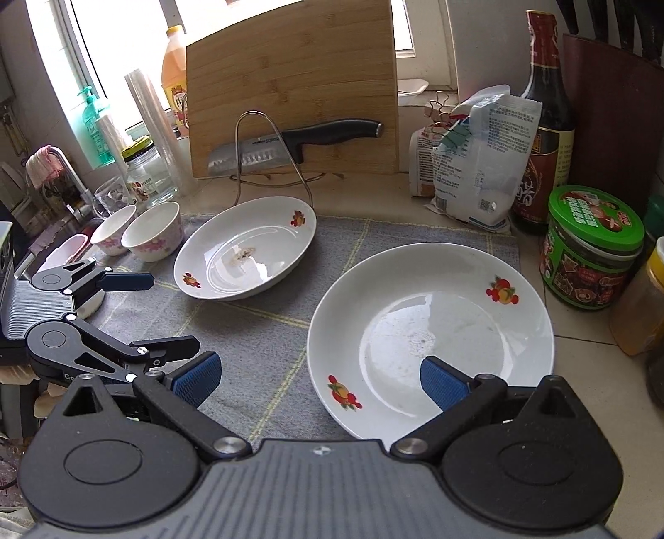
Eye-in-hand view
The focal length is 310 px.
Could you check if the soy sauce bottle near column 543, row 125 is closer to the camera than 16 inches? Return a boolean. True
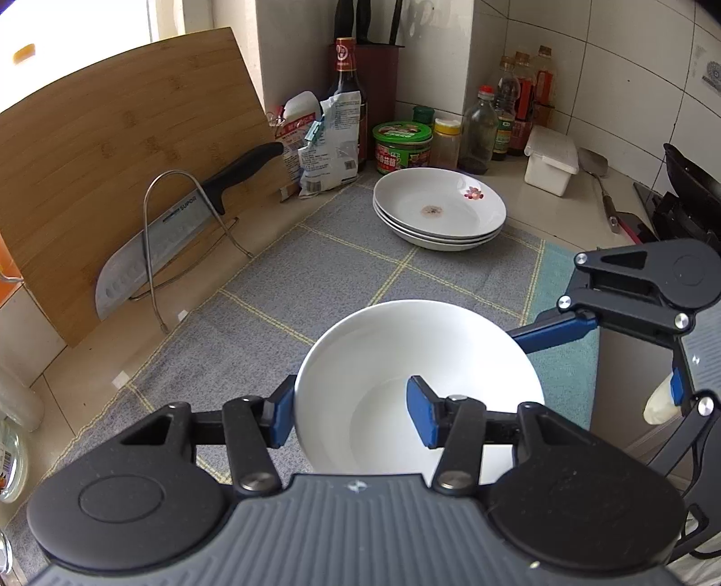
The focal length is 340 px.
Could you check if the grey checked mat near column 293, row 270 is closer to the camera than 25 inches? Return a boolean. True
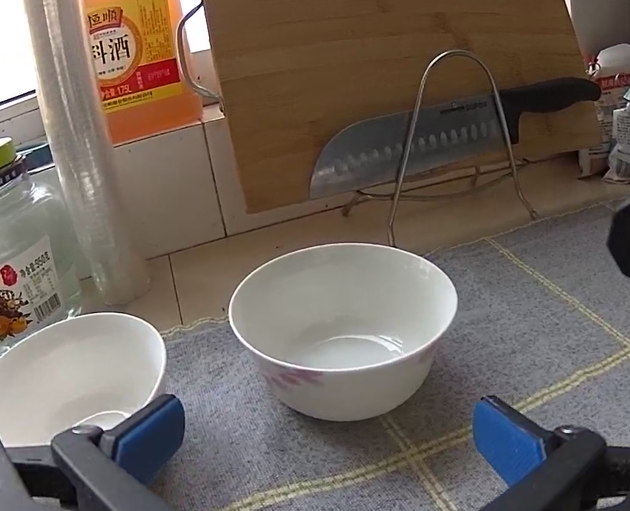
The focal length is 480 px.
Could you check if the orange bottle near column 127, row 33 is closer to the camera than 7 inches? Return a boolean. False
